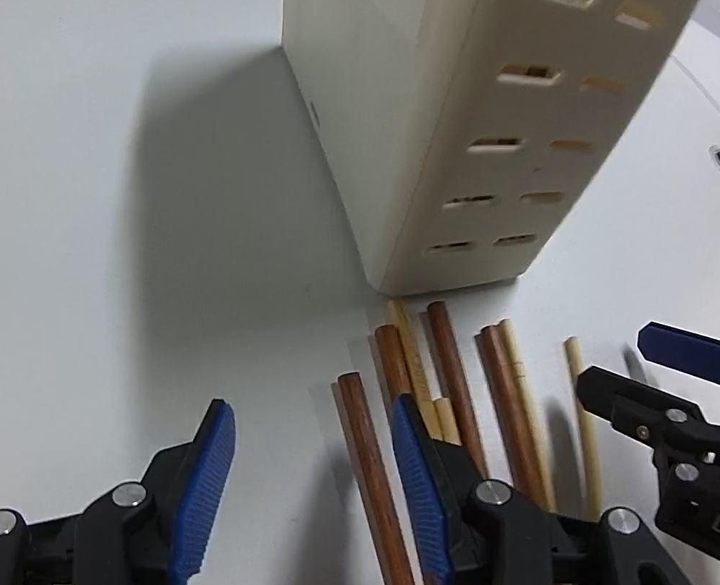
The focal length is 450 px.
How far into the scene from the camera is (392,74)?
109 mm

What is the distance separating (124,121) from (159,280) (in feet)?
0.355

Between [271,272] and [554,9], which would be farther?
[271,272]

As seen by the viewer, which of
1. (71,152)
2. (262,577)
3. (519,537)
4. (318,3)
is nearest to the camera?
(519,537)

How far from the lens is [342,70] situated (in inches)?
5.88

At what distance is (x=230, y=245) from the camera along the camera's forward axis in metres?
0.167

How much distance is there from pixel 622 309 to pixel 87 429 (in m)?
0.227

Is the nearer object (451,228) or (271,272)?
(451,228)

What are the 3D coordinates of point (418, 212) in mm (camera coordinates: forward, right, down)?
(127, 17, -23)

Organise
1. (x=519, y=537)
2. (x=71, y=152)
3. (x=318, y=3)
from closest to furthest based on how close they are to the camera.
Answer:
(x=519, y=537)
(x=318, y=3)
(x=71, y=152)

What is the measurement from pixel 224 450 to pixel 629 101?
0.476ft

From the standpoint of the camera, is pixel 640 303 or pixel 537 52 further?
pixel 640 303

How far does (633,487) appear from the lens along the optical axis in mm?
141

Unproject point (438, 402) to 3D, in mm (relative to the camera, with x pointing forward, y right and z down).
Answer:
(147, 27, 37)

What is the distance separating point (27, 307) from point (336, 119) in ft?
0.476

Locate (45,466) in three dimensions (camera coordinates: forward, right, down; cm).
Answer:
(11.1, -10.2, 5.7)

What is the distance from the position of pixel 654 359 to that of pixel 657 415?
61mm

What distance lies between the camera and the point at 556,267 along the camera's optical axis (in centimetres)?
19.1

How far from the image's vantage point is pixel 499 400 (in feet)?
0.502

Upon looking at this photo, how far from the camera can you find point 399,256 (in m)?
0.146

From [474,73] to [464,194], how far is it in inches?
1.63

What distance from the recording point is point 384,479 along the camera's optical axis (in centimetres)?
13.1

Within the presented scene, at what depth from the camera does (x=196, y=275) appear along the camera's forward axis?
158mm
